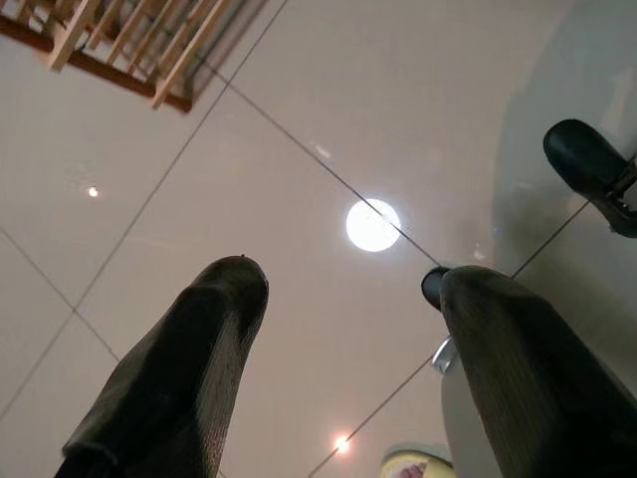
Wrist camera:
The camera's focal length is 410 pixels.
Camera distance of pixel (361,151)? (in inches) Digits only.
27.2
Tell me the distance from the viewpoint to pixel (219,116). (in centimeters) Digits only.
76.1
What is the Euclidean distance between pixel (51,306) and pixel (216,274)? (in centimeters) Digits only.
106.0
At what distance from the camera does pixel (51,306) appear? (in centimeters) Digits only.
94.0
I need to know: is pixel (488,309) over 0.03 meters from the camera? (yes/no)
Yes
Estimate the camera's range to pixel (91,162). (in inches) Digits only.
33.9
